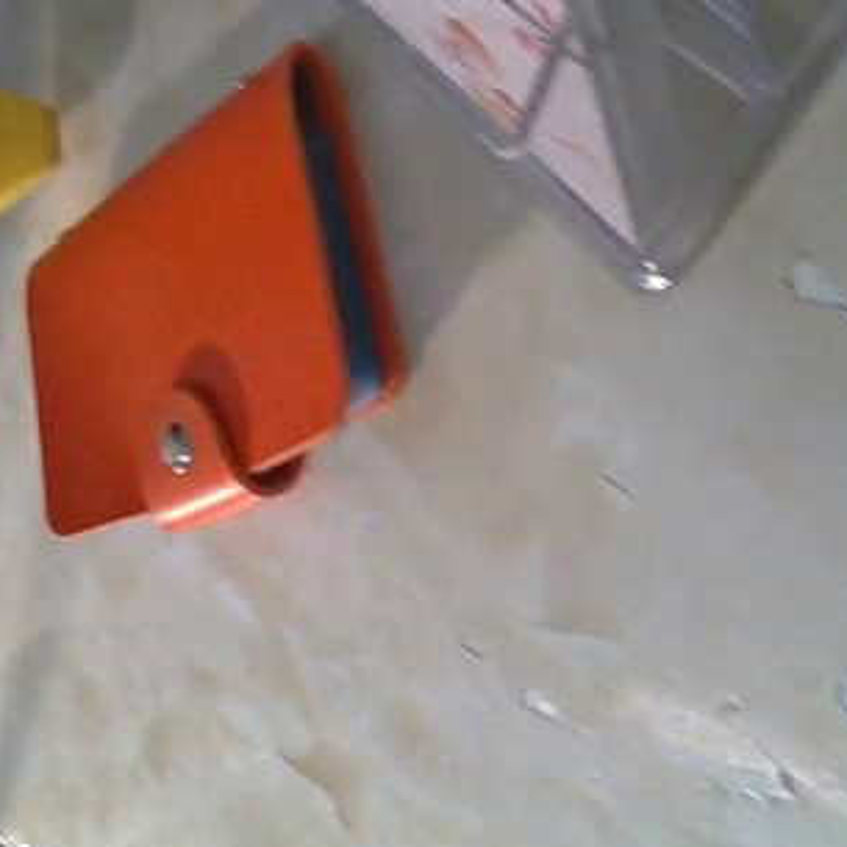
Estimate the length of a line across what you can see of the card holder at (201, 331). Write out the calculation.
Actual span ≈ 7.6 cm
Edge pixels: (161, 150), (243, 507)
Span in the image = √((243 - 161)² + (507 - 150)²) = 366 px
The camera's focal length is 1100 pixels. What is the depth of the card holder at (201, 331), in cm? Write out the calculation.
Distance from the camera = focal length · actual span / span in the image = 1100 · 7.6 / 366 = 22.8 cm
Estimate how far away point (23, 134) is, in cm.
26.7
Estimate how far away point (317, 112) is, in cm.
20.3
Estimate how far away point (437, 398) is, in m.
0.195
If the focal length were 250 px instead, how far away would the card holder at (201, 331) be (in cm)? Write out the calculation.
Distance from the camera = focal length · actual span / span in the image = 250 · 7.6 / 366 = 5.2 cm
